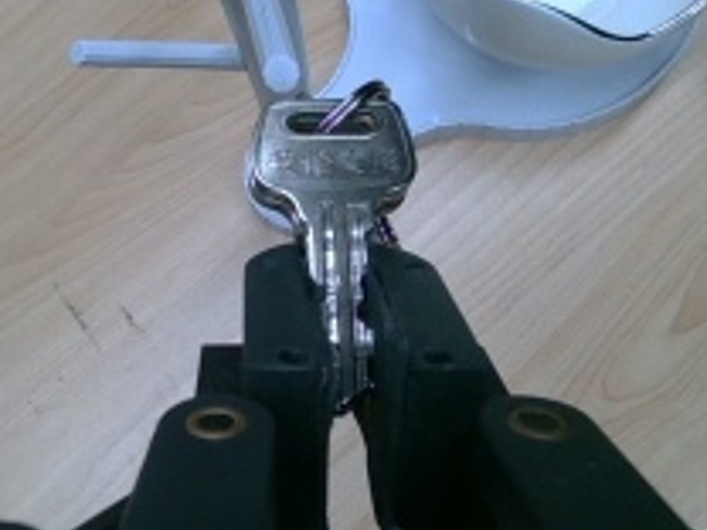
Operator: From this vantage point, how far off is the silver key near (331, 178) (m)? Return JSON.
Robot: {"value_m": 0.124}
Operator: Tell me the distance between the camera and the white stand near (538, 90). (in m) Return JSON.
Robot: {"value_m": 0.349}
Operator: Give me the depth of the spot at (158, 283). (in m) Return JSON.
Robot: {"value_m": 0.344}
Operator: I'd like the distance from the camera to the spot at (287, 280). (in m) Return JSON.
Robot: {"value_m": 0.105}
